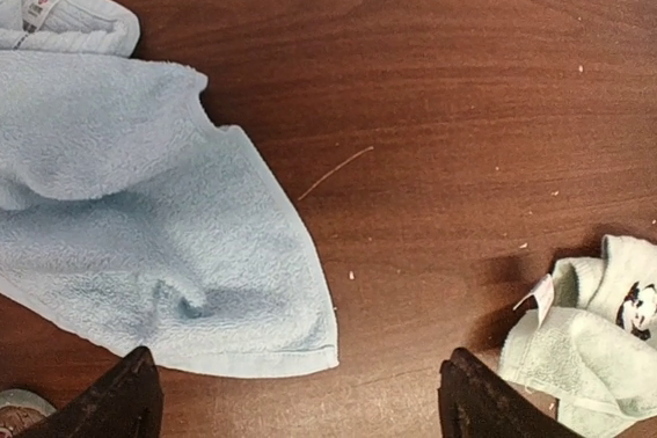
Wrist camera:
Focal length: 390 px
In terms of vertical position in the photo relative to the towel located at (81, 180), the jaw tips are further down.
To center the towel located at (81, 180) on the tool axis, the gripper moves 0.116 metres to the left and 0.006 metres up.
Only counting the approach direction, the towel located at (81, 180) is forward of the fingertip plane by 0.103 metres.
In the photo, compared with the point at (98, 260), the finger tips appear lower.
